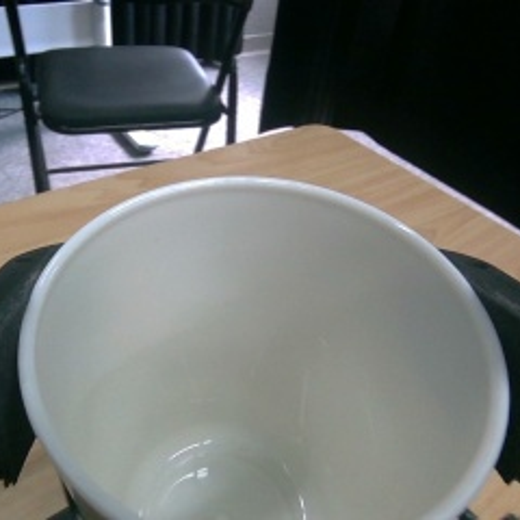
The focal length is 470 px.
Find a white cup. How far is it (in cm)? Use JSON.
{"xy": [261, 362], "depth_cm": 11.3}
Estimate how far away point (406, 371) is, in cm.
8.4
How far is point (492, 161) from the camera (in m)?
1.101
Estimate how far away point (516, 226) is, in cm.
109.6
